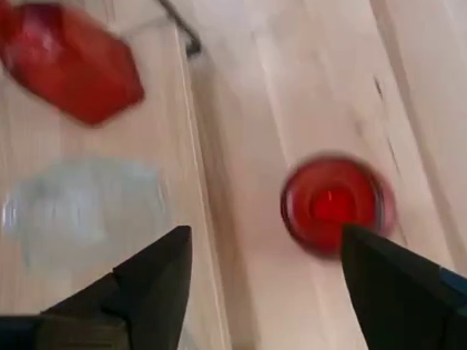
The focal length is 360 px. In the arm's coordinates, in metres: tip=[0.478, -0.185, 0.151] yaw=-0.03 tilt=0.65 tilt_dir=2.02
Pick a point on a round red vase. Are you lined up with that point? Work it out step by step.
Round red vase: at (338, 195)
Where the gripper would land if it went straight down: (296, 243)
Gap right in the picture: about 0.019 m
Gap up in the picture: about 0.021 m
Picture right, in the arm's axes = (cos(yaw), sin(yaw)) = (cos(-0.03), sin(-0.03)) = (1.000, -0.030)
Picture up, in the arm's axes = (-sin(yaw), cos(yaw)) = (0.030, 1.000)
Move = gap right * picture right + gap up * picture up = 0.019 * (1.000, -0.030) + 0.021 * (0.030, 1.000) = (0.020, 0.020) m
Target = tip + move = (0.478, -0.185) + (0.020, 0.020) = (0.498, -0.165) m
Length of the move = sqrt(0.020^2 + 0.020^2) = 0.028 m
Lined up (within 0.02 m)? 0.028 >= 0.02, so no
